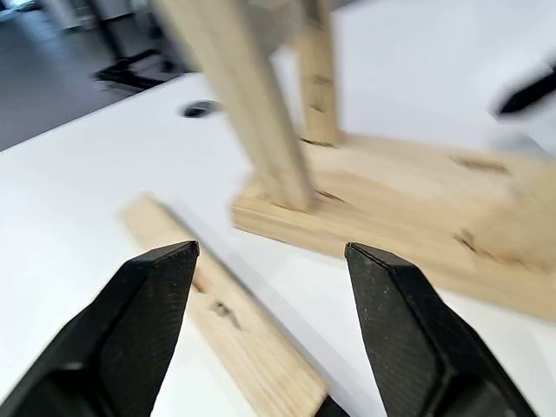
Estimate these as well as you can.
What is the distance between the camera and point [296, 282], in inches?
Its depth is about 7.6 in.

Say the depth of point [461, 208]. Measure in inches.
That's 7.5 in.

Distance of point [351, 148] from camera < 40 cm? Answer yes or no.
Yes

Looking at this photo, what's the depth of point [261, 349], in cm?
Roughly 14.4 cm.

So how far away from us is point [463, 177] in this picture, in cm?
Its depth is about 21.0 cm.

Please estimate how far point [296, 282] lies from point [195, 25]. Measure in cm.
~15.8 cm

